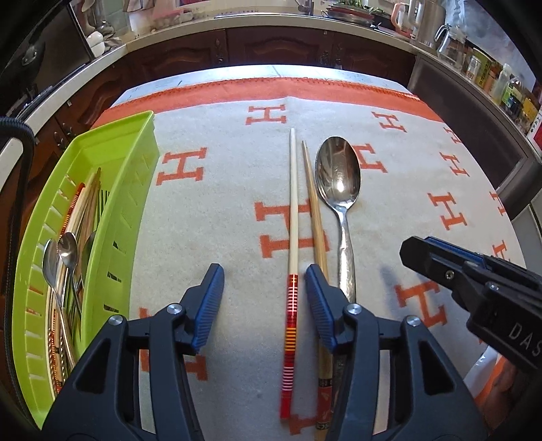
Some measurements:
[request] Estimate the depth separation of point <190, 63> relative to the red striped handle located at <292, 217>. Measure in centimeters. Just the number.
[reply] 38.9
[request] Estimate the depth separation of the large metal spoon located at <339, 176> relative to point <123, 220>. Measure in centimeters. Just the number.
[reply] 3.5
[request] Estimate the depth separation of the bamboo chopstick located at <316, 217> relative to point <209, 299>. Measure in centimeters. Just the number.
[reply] 5.7
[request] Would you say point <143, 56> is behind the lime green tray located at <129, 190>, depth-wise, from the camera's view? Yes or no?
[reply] Yes.
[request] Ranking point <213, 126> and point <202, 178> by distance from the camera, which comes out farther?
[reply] point <213, 126>
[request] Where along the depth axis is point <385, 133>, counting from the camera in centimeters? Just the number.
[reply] 21.7
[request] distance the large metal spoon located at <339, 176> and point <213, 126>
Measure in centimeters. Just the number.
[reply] 14.8
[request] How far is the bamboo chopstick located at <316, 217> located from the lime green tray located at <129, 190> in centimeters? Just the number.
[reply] 13.8
